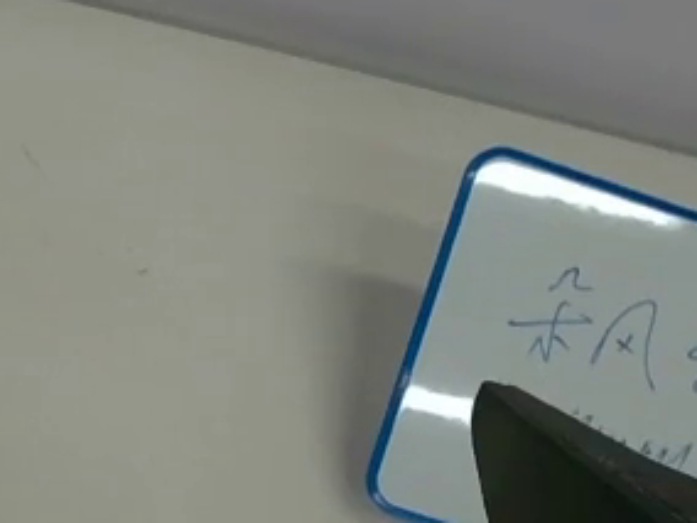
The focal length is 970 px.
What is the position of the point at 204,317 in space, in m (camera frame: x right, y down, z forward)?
(-0.090, 0.035, 0.596)

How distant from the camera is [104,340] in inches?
22.07

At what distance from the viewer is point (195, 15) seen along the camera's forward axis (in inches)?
31.81

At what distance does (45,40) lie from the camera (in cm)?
70.7

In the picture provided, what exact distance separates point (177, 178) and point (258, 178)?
0.196ft

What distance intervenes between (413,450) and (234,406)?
0.108m

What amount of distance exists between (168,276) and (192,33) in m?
0.248

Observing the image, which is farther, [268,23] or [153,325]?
[268,23]

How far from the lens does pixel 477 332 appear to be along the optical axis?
0.539 metres

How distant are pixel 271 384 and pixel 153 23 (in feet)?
1.108

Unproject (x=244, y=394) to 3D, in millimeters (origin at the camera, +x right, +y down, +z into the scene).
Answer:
(-63, 79, 571)

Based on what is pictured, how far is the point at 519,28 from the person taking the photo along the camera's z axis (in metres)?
0.822

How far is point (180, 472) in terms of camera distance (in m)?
0.525

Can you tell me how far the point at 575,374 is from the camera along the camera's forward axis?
54.9 cm

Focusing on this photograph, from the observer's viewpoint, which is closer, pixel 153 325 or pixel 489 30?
pixel 153 325

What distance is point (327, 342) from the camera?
0.616m

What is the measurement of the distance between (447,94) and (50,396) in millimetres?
441

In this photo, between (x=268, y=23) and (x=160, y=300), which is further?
(x=268, y=23)

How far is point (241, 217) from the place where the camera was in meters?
0.660

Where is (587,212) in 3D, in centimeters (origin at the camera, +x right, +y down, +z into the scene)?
(12.9, -2.7, 55.4)

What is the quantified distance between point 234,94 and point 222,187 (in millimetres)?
102
